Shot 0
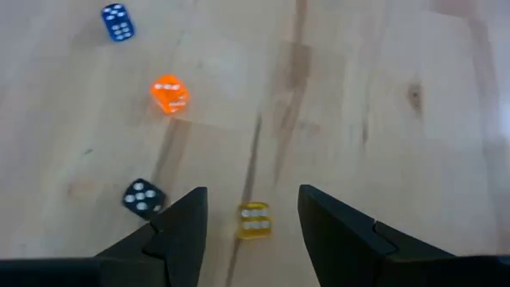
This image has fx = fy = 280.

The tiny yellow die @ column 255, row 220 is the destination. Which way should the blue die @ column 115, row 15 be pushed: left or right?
right

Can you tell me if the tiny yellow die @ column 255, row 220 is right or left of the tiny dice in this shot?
right

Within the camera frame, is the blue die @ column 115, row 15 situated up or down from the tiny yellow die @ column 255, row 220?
up

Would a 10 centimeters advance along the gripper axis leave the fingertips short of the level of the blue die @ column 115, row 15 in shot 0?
no

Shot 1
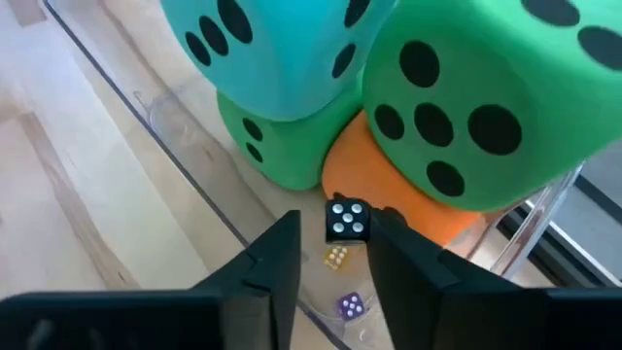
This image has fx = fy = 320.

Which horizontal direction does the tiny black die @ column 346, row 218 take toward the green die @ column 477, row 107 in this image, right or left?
right

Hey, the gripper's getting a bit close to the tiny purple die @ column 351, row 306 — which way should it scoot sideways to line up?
right

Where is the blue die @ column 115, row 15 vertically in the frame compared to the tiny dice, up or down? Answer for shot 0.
up

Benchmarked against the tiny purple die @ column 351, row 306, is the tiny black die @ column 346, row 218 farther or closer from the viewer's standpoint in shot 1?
closer

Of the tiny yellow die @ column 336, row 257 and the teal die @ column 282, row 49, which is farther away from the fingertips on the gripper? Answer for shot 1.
the tiny yellow die

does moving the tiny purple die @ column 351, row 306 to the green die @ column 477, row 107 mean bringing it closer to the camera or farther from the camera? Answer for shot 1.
closer

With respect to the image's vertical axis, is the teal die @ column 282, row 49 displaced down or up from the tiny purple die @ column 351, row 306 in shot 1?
up

